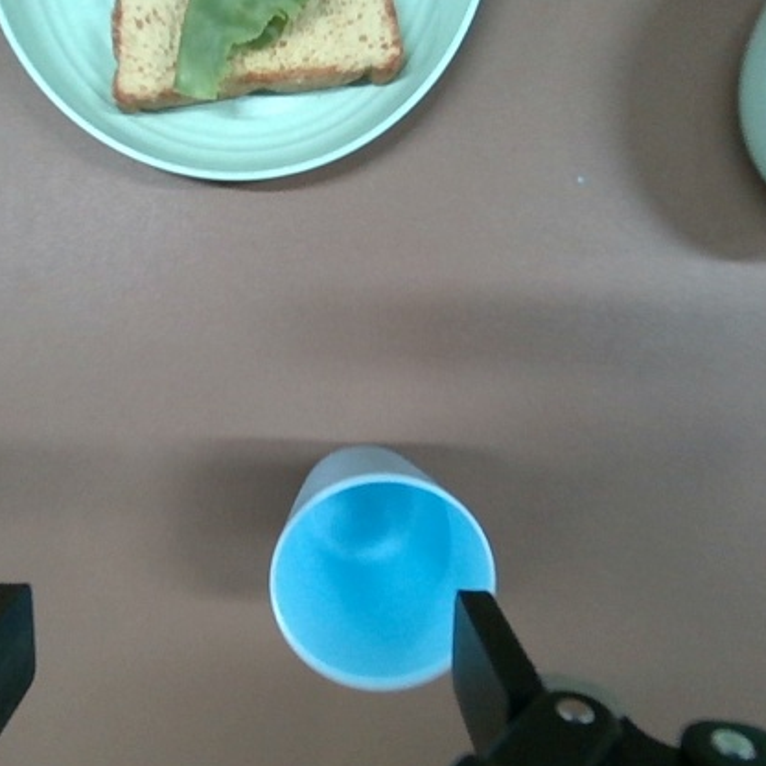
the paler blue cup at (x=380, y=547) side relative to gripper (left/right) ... right
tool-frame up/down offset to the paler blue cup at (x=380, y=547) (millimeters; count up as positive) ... -38
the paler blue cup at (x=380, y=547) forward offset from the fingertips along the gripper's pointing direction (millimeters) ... 158
